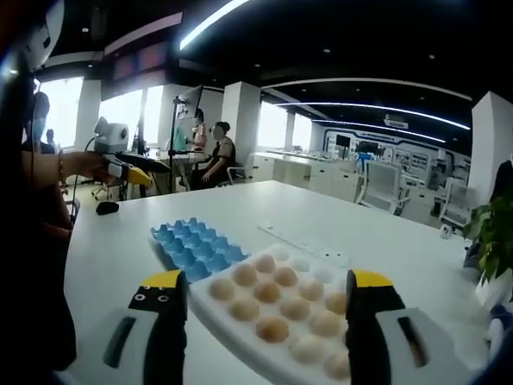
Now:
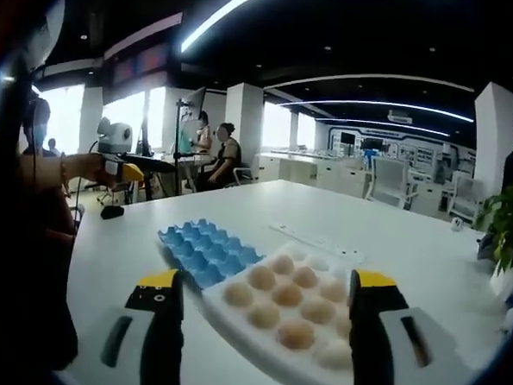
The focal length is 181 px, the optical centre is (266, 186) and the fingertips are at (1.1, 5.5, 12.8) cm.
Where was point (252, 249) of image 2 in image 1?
[238, 247]
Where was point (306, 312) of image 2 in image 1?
[283, 308]
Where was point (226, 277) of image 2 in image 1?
[212, 273]
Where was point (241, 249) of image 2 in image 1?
[228, 248]
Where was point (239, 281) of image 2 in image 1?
[224, 277]
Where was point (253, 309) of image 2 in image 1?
[234, 303]
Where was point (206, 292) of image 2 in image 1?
[193, 286]
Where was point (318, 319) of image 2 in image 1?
[294, 316]
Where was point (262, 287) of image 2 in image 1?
[244, 284]
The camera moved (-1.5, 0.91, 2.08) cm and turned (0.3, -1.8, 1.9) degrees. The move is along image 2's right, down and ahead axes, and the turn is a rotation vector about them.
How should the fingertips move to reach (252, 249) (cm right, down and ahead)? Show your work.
Match in image 1: (238, 247)
Lens distortion: small
With the camera's turn undone = (238, 247) rotated by (-0.3, 1.8, -1.9) degrees = (246, 249)
Disparity in x = 246 − 252 = -6 px, too small to triangulate
Depth ≈ 35.6 cm
Right of the camera ≈ -2.9 cm
Down from the camera ≈ 12.8 cm
Offset = (right, down, depth) − fingertips = (-2.9, 12.8, 35.6) − (1.1, 5.5, 12.8) = (-4.0, 7.3, 22.8) cm
Between the fingers? no
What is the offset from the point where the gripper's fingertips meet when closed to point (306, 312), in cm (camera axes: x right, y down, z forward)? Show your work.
Match in image 1: (283, 308)
Lens distortion: too large to triangulate
Depth ≈ 19.5 cm
Right of the camera ≈ 5.4 cm
Down from the camera ≈ 16.7 cm
Offset = (right, down, depth) − fingertips = (5.4, 16.7, 19.5) − (1.1, 5.5, 12.8) = (4.3, 11.2, 6.7) cm
Between the fingers? no
